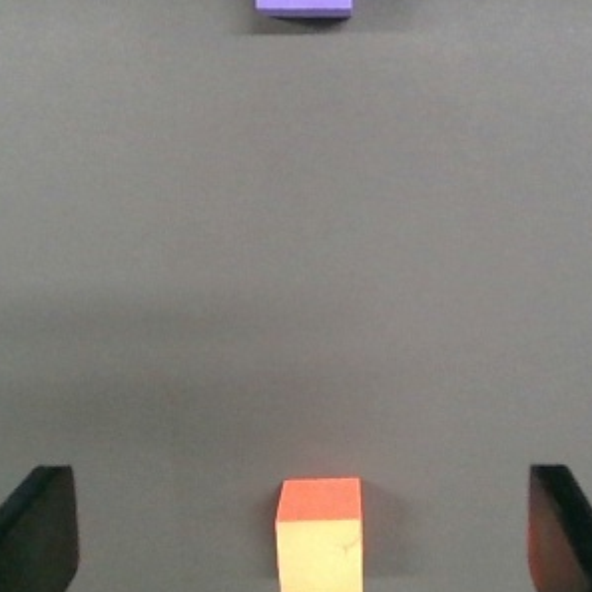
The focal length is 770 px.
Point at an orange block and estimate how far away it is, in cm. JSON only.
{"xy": [317, 539], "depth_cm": 54.6}
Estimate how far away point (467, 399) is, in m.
0.590
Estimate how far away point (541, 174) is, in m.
0.562
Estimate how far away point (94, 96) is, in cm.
56.0
